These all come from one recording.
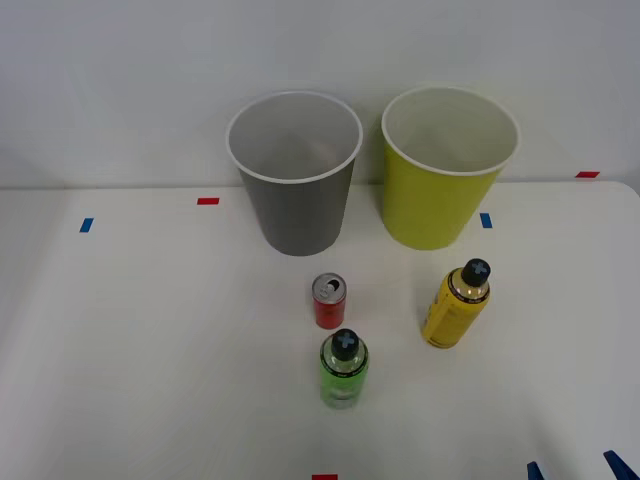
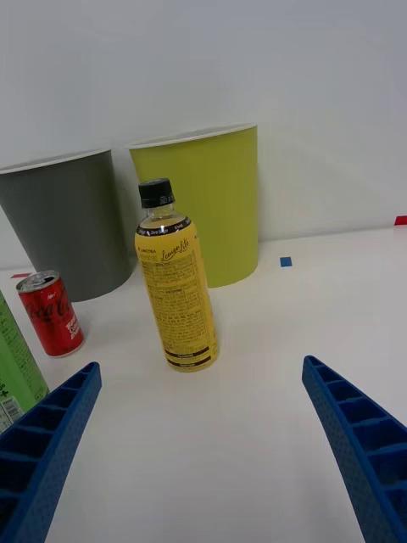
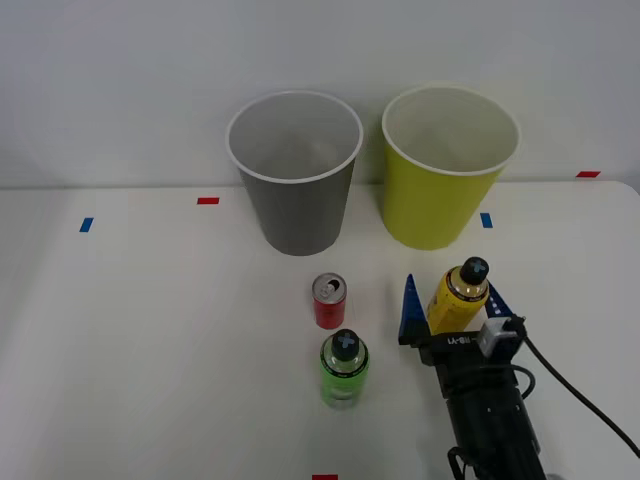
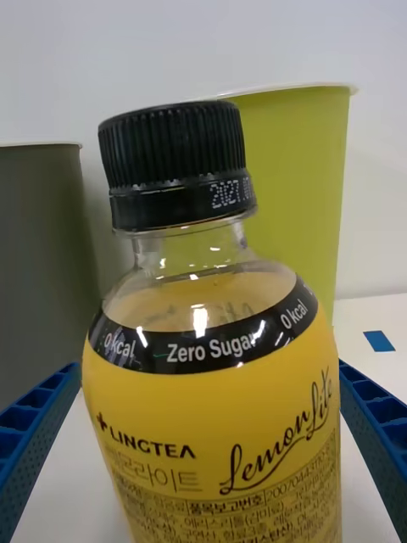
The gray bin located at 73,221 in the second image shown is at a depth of 507mm.
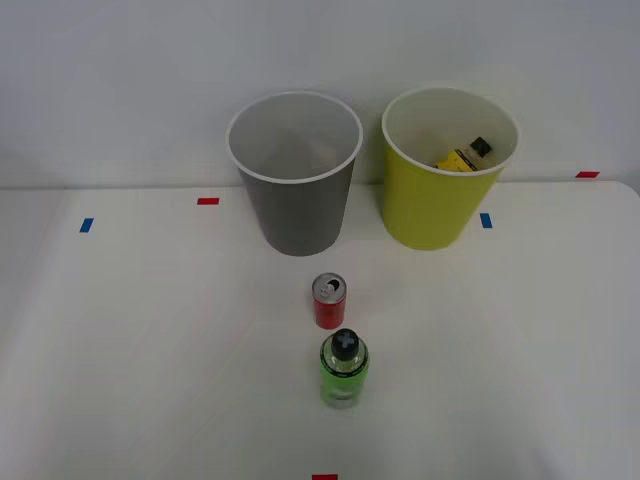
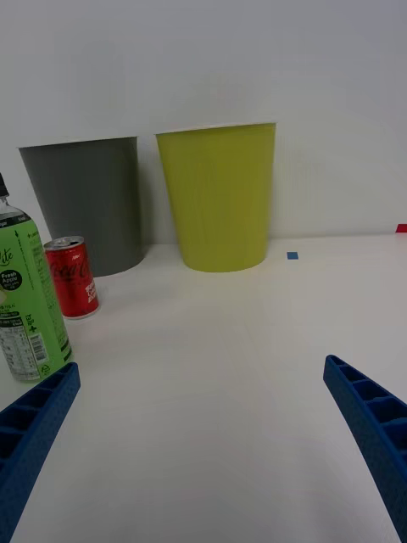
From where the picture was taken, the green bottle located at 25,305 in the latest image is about 310mm away.
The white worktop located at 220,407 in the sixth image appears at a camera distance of 294mm.
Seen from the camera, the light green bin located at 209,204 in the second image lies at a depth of 472mm.
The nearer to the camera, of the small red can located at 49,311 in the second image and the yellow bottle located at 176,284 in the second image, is the yellow bottle.
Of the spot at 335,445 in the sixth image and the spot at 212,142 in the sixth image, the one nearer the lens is the spot at 335,445 in the sixth image.
